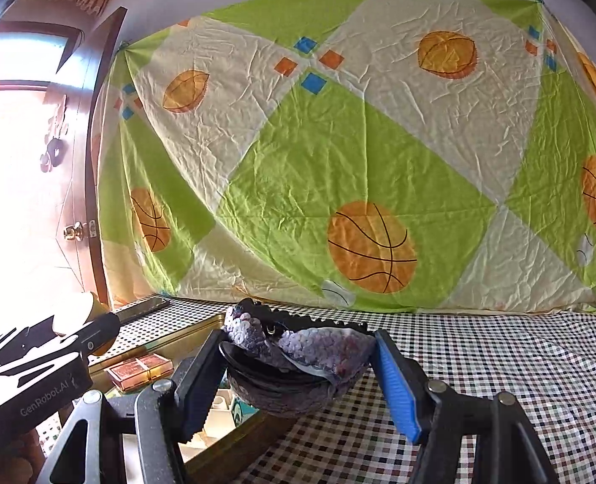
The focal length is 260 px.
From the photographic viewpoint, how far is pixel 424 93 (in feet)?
1.18

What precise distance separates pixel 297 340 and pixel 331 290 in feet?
1.26

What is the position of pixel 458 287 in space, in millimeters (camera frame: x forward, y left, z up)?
(389, -283, -75)

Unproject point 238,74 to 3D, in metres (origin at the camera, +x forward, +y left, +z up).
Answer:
(0.451, 0.122, 0.352)

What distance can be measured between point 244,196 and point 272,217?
6.9 centimetres

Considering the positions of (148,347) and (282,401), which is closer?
(282,401)

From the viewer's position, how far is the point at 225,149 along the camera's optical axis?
18.82 inches

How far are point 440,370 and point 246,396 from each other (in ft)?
0.93

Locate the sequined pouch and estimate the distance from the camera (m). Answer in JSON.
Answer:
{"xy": [316, 348], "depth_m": 0.096}

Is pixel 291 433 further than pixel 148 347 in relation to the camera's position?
No

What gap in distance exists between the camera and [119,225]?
612 mm

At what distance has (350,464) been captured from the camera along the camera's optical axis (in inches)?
5.97

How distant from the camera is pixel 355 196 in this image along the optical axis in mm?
422

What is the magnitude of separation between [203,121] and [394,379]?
561 mm

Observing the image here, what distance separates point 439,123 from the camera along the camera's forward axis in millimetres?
361

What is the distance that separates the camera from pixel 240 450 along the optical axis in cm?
14.6

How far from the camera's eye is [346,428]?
196mm

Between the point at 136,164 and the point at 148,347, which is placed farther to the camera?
the point at 136,164
